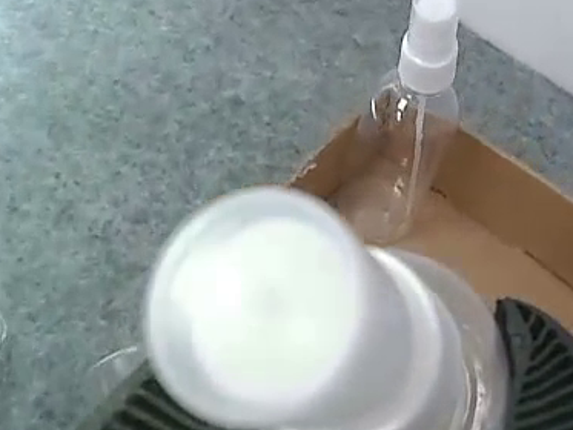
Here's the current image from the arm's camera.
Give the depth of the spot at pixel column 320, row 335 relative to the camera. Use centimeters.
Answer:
around 7 centimeters
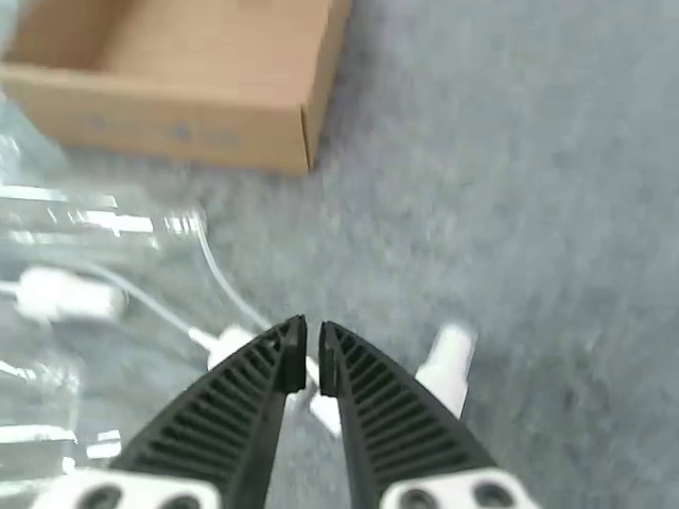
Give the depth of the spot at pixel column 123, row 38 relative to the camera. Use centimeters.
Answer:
around 32 centimeters
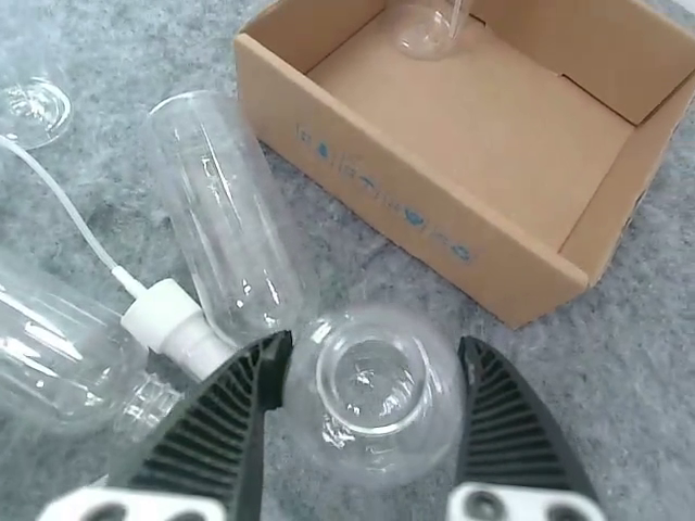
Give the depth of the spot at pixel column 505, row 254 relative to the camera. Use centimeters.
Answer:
around 17 centimeters
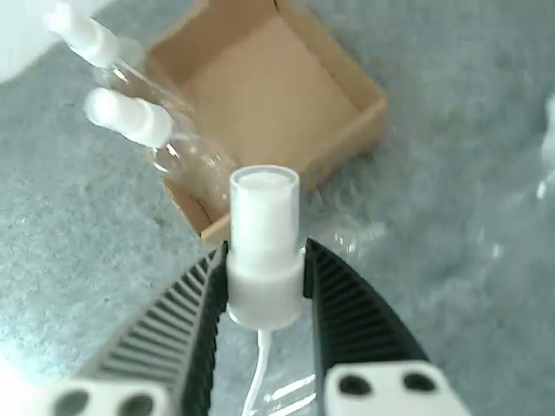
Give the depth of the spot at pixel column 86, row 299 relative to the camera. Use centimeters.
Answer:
around 33 centimeters
